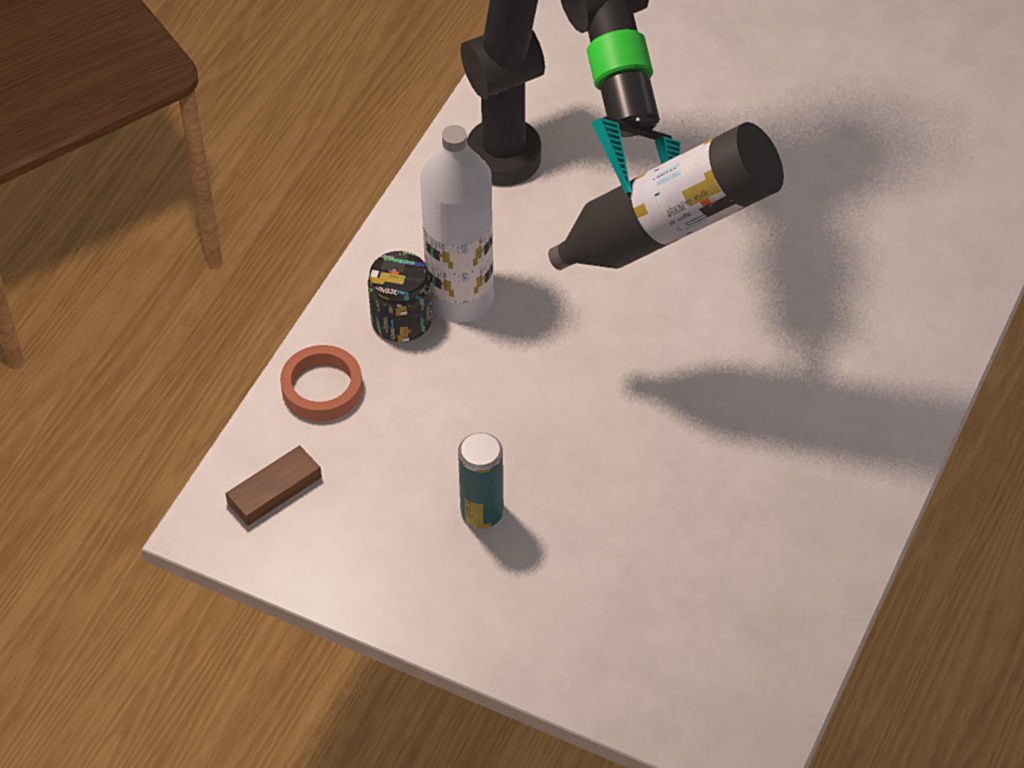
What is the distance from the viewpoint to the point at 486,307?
3.084 m

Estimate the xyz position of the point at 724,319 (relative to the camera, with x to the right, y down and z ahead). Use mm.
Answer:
(275, -84, 3082)

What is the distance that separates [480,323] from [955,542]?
104.5 centimetres

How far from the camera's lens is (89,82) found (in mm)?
3713

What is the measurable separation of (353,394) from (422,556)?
24.4 cm

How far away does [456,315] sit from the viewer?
307.0 centimetres

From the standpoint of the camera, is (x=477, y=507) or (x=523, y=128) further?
(x=523, y=128)

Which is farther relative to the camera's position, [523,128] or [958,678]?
[958,678]

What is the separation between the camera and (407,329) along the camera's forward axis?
3.036 meters

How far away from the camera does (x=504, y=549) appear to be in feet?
9.429

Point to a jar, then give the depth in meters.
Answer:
[400,296], 2.986 meters

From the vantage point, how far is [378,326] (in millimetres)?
3048

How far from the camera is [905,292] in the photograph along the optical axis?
3.107 metres

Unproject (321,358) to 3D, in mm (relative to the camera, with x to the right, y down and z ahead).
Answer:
(-243, -32, 3031)

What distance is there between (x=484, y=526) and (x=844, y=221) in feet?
2.244

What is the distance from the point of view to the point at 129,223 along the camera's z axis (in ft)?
13.598

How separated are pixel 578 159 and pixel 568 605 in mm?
709

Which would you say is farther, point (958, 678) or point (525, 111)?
point (958, 678)
